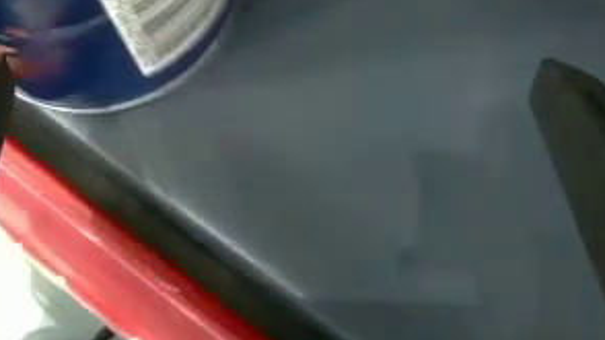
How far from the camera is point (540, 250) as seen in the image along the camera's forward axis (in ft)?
0.49

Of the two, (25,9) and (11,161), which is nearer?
(25,9)

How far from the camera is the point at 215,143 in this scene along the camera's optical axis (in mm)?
154

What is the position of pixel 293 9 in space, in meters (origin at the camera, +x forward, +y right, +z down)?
(0.159, -0.003, -0.038)

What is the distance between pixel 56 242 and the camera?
0.466ft

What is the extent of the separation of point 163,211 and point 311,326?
0.133ft

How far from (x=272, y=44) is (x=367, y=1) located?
0.081 feet

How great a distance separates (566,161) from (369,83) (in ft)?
0.17

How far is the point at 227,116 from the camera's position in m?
0.15

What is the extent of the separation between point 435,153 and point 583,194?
0.141ft

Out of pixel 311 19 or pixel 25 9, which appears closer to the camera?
pixel 25 9

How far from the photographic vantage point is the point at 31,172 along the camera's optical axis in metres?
0.14

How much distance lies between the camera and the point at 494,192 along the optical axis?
0.496 ft

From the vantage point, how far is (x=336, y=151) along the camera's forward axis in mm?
152

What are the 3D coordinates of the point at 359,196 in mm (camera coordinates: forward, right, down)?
(151, 12, 6)

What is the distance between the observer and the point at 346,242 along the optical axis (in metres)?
0.15

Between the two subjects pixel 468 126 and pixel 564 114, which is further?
pixel 468 126

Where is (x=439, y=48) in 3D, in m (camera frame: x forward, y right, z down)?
(0.157, 0.031, -0.028)

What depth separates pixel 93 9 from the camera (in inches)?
4.39

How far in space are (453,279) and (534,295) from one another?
0.63 inches

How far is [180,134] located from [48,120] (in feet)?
0.10
